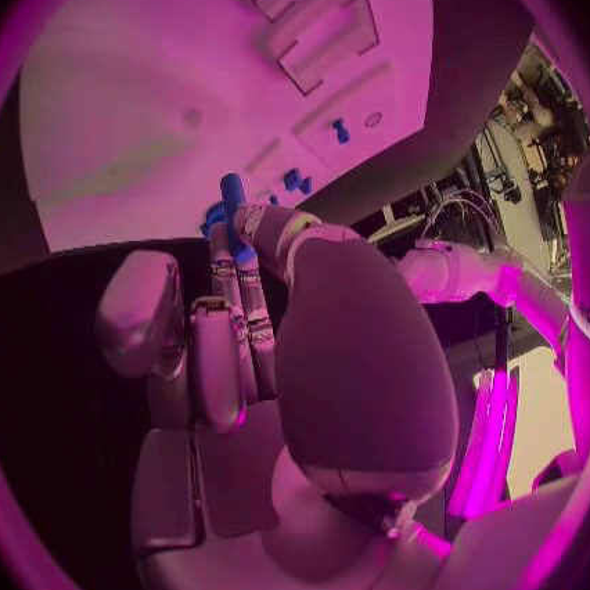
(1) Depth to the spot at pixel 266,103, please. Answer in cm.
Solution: 12.7 centimetres
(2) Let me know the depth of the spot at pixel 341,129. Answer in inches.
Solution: 6.6 inches
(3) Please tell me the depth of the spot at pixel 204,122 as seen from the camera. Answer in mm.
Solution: 118 millimetres
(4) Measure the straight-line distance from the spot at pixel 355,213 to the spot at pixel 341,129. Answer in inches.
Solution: 18.2 inches
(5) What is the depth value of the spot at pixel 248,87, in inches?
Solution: 4.2 inches
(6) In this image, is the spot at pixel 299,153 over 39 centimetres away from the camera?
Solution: no
